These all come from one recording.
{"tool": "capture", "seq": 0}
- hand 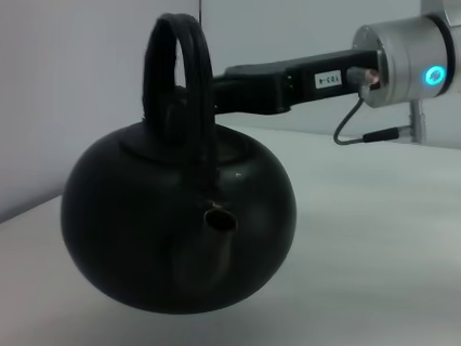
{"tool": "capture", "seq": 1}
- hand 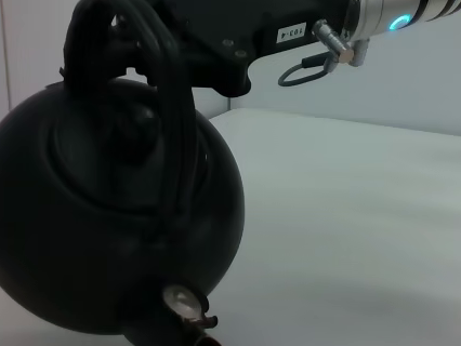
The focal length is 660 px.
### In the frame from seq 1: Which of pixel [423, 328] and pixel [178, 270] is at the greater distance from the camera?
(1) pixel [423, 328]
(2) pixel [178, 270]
(1) pixel [423, 328]

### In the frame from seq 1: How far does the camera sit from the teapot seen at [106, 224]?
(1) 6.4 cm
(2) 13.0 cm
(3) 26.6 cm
(3) 26.6 cm

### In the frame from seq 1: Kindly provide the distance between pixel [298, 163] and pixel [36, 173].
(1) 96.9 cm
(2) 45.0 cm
(2) 45.0 cm

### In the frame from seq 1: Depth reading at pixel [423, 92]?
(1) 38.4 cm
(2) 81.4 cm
(2) 81.4 cm

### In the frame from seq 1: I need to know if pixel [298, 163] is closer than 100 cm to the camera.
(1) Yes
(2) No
(1) Yes

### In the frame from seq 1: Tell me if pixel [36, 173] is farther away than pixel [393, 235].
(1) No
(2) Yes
(1) No

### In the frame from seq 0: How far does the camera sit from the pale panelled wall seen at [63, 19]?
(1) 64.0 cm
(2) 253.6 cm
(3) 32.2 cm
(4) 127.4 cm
(1) 64.0 cm

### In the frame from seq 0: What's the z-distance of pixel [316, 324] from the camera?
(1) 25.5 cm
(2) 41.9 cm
(2) 41.9 cm

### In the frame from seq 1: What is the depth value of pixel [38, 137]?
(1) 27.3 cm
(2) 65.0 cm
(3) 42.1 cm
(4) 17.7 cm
(1) 27.3 cm

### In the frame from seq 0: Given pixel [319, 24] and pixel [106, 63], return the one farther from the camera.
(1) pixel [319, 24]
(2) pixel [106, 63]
(1) pixel [319, 24]

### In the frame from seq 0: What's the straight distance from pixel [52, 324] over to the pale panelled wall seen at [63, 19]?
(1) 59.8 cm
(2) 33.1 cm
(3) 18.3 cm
(2) 33.1 cm

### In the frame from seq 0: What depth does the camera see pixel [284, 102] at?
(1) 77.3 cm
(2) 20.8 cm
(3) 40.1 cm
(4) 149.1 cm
(3) 40.1 cm

